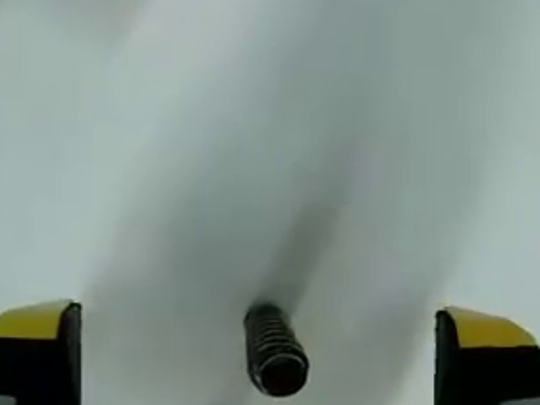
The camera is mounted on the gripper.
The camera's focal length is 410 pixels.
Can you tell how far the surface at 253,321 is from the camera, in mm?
Its depth is about 138 millimeters.
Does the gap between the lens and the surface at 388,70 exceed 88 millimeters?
yes
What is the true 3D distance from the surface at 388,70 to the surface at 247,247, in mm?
Looks like 94 millimeters.
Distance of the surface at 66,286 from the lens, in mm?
144 millimeters, roughly.
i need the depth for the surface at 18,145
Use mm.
Maybe 146 millimeters.
